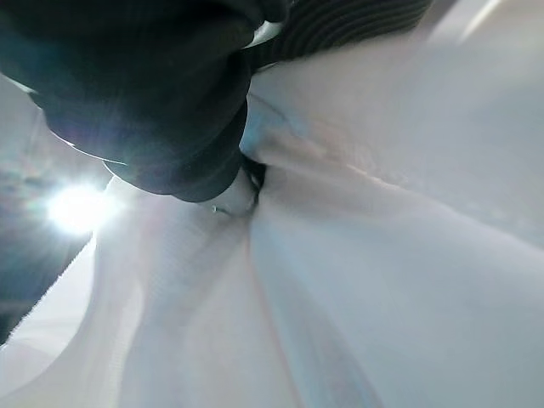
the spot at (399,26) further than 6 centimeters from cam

Yes

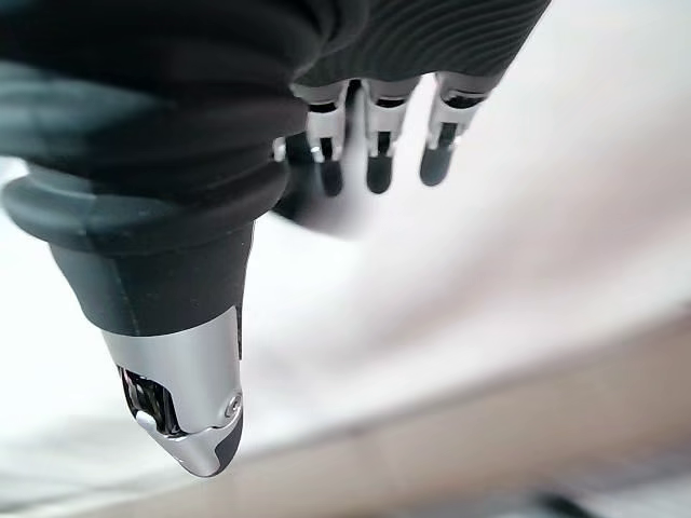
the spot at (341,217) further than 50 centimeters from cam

No

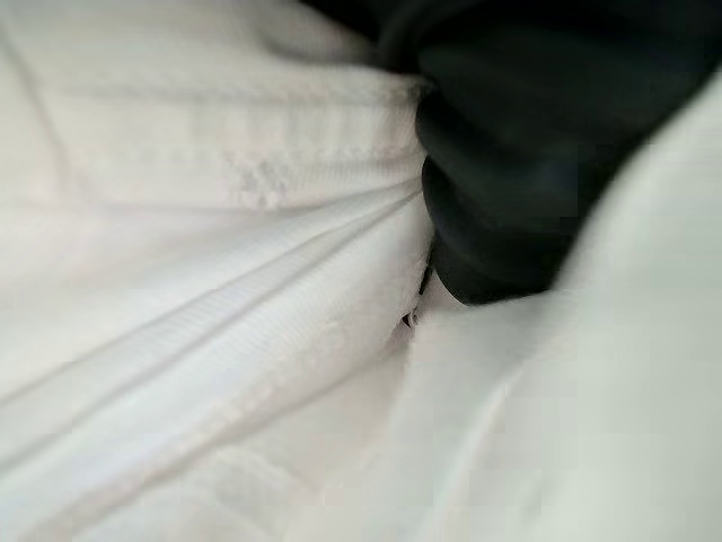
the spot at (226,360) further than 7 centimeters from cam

Yes

